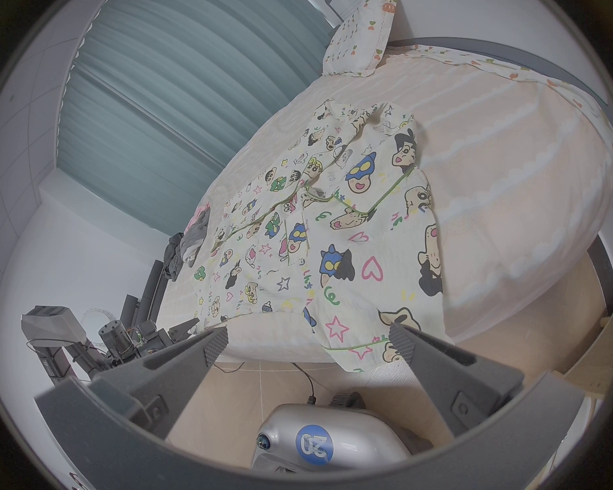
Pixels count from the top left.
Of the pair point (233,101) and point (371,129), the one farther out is point (233,101).
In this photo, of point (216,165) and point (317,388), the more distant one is point (216,165).
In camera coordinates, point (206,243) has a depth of 0.630 m.
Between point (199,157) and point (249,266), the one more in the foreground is point (249,266).
